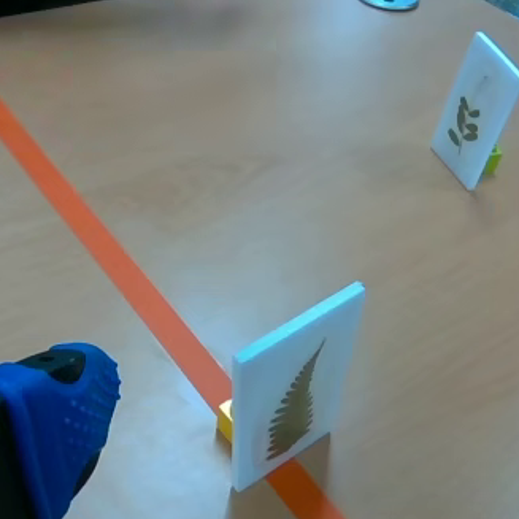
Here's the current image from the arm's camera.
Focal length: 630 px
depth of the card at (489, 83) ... 45.6 cm
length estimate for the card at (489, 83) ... 9.2 cm
